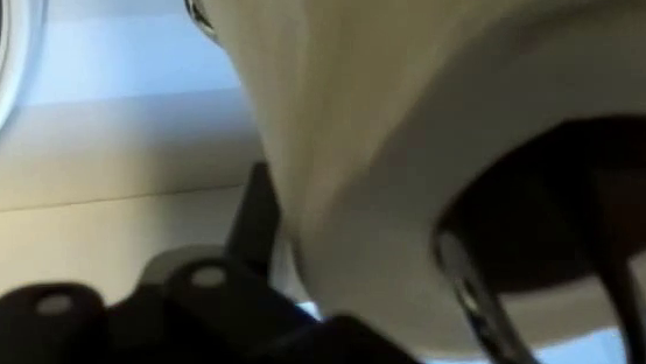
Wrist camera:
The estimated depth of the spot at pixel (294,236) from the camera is 0.128 meters.
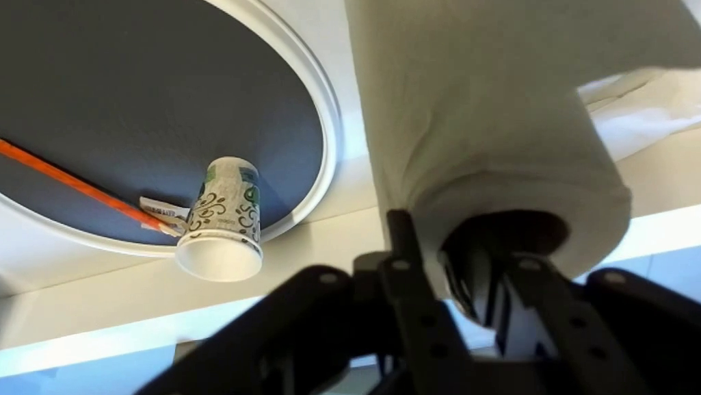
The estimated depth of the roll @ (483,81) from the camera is 0.155 meters.
